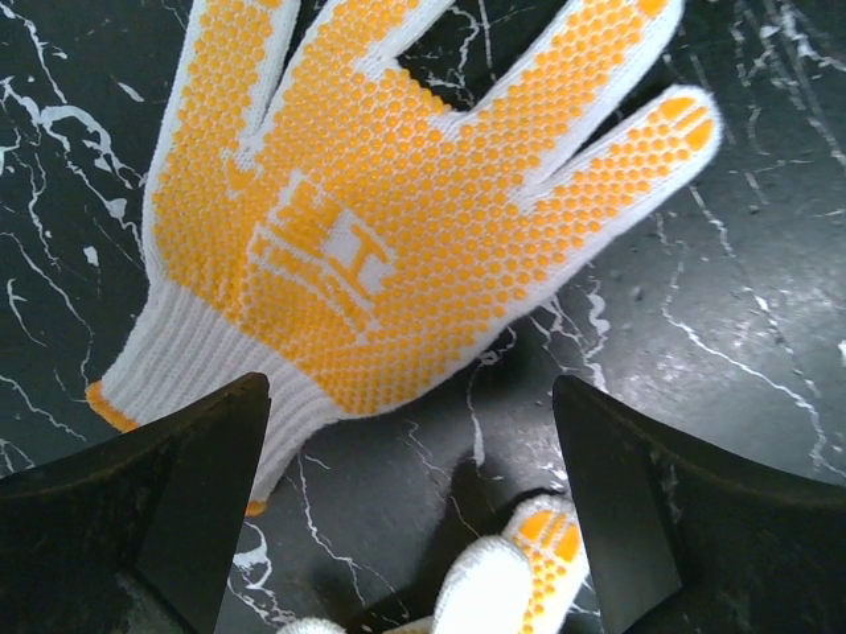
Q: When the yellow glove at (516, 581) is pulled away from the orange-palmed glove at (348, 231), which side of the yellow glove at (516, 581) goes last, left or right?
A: Left
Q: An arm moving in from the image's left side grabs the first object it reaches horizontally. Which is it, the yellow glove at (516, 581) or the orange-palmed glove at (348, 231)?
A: The orange-palmed glove
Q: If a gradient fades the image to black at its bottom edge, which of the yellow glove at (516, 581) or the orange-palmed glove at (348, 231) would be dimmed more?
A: The yellow glove
